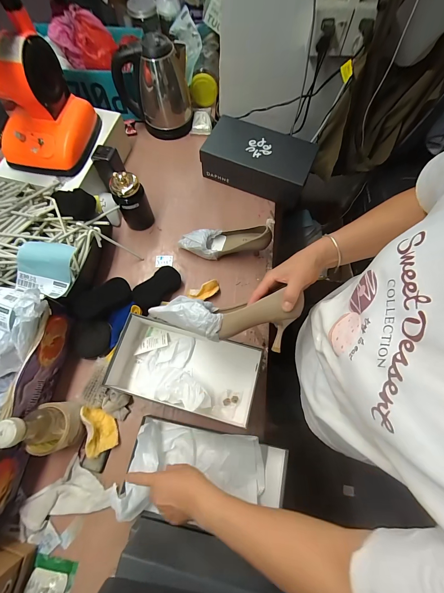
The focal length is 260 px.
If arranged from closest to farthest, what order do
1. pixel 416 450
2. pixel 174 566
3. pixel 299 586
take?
pixel 416 450 < pixel 299 586 < pixel 174 566

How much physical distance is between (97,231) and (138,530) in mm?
582

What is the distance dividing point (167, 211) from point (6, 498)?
0.716 metres

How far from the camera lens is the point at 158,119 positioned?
0.809 metres

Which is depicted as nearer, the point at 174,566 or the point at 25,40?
the point at 174,566

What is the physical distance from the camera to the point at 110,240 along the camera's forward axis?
2.083 feet

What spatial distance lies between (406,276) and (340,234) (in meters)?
0.191

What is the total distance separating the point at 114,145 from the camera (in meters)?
0.793

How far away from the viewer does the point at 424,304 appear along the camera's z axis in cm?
23.5

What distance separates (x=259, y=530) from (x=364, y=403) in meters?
0.213

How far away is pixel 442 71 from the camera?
64.2 centimetres

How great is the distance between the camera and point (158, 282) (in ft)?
2.152

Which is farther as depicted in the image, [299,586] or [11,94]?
[11,94]

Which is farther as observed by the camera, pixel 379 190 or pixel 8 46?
pixel 379 190

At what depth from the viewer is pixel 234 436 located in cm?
52.2

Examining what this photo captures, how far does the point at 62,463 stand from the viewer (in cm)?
57.4

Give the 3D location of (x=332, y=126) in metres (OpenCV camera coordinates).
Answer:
(0.317, -0.489, 0.755)

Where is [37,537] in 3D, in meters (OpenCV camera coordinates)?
(-0.351, 0.456, 0.498)

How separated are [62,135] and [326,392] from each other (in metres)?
0.785

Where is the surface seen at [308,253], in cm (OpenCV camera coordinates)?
(14.2, -7.1, 43.3)

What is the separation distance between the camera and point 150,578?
1.122ft

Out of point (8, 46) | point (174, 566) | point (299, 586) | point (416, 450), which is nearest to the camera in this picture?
point (416, 450)

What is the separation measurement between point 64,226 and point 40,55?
33.9cm
